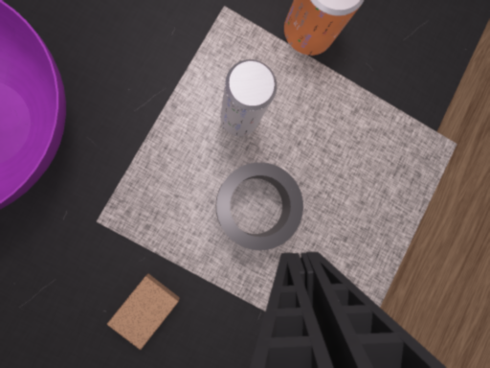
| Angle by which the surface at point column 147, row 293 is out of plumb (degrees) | 90 |
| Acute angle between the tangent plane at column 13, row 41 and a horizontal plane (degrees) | 47 |
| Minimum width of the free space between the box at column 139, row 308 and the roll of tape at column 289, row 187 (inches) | 4.1 |
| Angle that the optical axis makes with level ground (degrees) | 83 |
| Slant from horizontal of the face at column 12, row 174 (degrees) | 35 |
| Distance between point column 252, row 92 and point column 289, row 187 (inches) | 5.4 |
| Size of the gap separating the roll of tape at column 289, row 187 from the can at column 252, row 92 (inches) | 1.7 |
